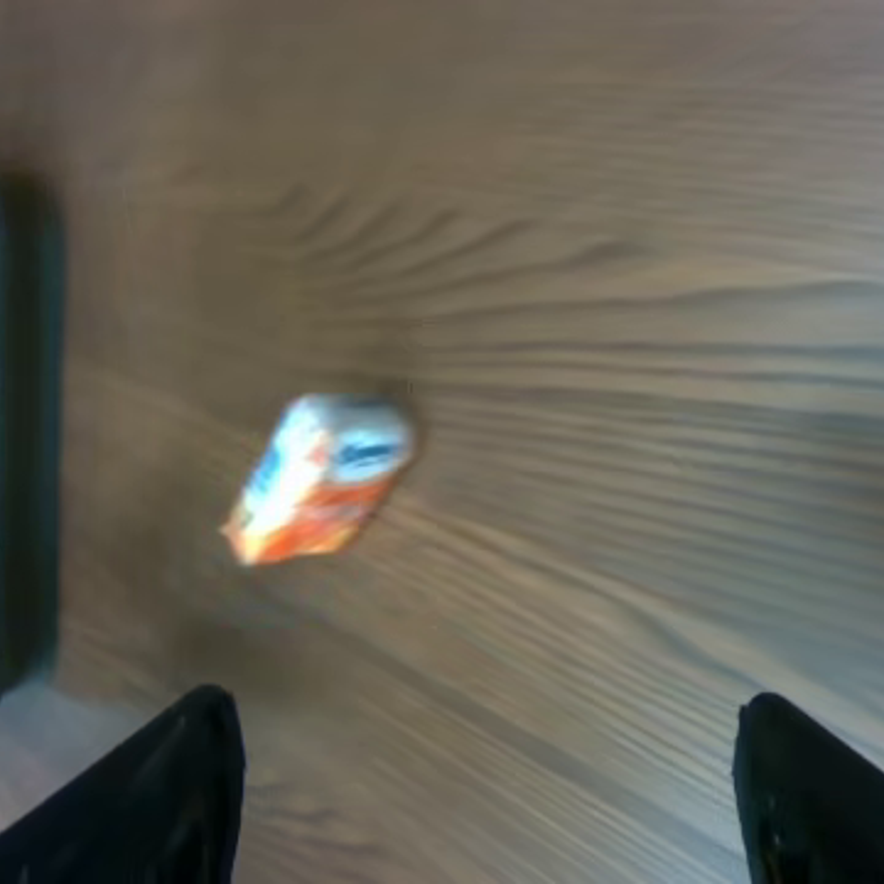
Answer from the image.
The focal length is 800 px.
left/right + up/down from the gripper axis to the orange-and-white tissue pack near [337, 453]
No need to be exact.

7 centimetres to the left, 6 centimetres down

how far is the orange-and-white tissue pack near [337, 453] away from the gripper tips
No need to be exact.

approx. 22 centimetres

